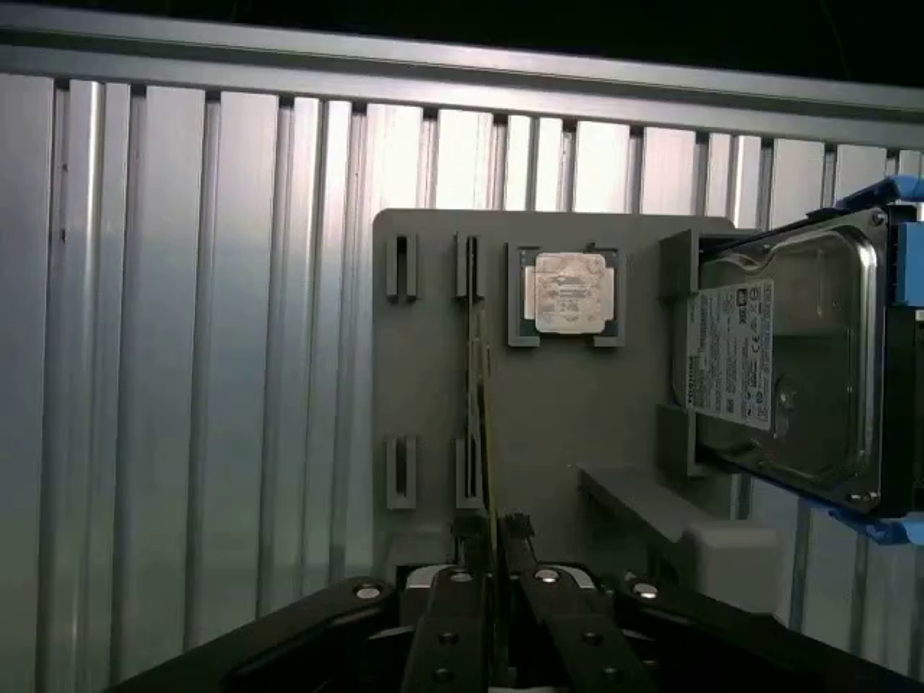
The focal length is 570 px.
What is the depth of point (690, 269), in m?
0.287
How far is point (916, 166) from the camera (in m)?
0.343
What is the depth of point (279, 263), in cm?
31.5
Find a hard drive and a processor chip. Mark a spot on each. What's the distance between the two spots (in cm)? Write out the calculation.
Hard drive: at (787, 354), depth ≈ 21.8 cm
Processor chip: at (572, 299), depth ≈ 30.5 cm
Gap in the image plane ≈ 7.2 cm
Depth gap = 30.5 - 21.8 = 8.7 cm
Total distance = √(gap in the image plane² + depth gap²) = √(7.2² + 8.7²) = 11.3 cm
